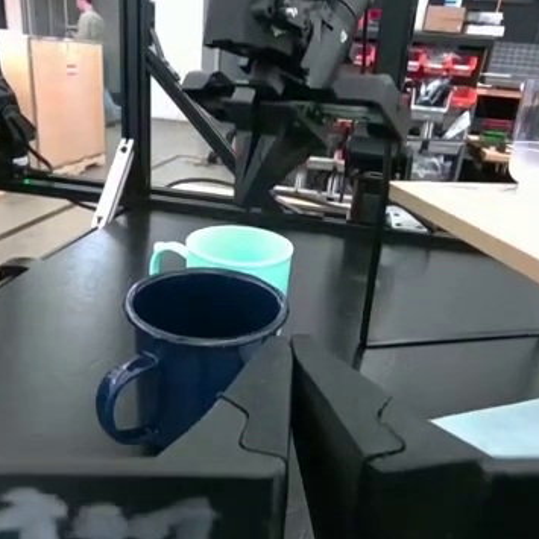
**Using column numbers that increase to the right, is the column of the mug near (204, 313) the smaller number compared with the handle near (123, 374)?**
No.

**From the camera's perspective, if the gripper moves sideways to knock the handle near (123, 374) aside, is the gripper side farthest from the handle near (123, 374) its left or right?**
Right.

